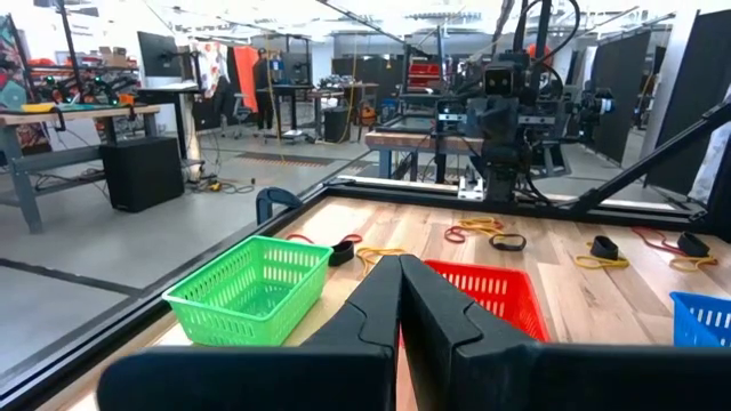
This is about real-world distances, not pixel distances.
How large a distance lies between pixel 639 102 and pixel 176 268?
483.1 centimetres

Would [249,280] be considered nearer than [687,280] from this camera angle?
Yes

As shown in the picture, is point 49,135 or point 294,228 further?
point 49,135

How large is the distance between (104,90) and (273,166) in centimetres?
193.1

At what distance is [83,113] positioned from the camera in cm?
277.4

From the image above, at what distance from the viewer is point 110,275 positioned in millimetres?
2192

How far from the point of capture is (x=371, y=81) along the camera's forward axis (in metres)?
4.951

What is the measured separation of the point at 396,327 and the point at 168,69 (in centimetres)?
462.8

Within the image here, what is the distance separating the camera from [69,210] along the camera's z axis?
3.188 m

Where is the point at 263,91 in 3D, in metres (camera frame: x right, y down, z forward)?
(-1.432, -1.601, 5.055)

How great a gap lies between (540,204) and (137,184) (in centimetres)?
340.5

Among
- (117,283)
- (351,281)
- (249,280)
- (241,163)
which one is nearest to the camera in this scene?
(249,280)

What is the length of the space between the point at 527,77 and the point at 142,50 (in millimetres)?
4105

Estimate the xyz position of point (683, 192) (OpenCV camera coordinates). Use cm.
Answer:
(295.2, -15.4, 342.2)

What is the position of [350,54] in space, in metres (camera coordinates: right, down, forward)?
(-0.235, -2.043, 4.877)

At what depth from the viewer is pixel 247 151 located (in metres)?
5.376

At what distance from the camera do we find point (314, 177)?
4257mm

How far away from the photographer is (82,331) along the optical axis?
1702 mm

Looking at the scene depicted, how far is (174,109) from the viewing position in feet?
13.530

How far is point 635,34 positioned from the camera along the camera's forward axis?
3.821 meters

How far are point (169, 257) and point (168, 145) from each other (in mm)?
1472

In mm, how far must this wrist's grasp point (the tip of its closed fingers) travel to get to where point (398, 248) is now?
468

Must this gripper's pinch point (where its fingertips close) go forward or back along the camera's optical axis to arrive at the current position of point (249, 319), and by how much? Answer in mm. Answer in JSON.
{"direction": "forward", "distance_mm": 194}

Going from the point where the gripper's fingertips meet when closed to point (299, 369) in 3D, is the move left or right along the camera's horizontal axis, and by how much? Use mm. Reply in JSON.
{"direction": "left", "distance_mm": 17}

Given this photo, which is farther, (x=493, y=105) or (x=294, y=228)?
(x=294, y=228)

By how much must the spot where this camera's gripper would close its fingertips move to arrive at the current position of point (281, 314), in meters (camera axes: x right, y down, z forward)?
(-0.088, 0.076, 0.223)

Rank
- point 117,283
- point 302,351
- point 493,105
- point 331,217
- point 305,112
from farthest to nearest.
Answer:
point 305,112 > point 117,283 > point 331,217 > point 493,105 > point 302,351
